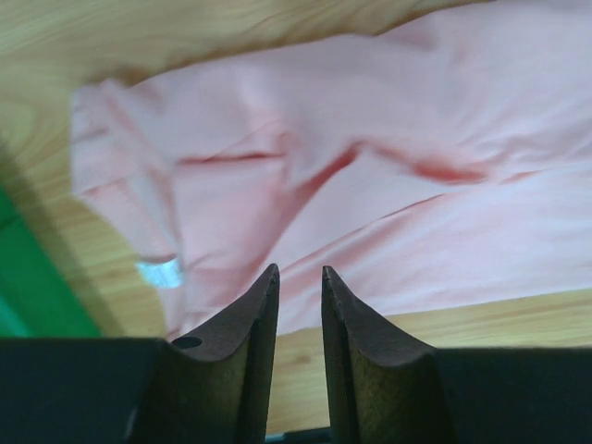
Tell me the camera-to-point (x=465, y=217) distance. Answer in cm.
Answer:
25.1 cm
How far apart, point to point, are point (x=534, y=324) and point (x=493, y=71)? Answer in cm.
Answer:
23.2 cm
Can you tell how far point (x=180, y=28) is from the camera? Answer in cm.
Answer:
19.5 cm
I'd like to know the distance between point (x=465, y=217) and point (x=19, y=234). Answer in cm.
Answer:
31.1 cm
